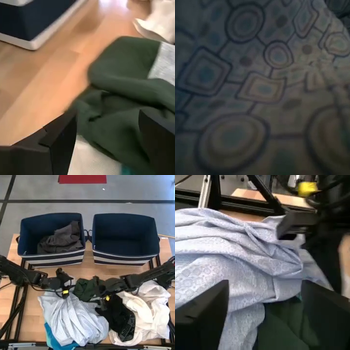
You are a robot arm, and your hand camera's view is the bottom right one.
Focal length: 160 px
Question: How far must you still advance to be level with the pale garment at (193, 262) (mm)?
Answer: 67 millimetres.

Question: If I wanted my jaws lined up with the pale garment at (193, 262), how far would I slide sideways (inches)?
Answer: 2.9 inches to the left.

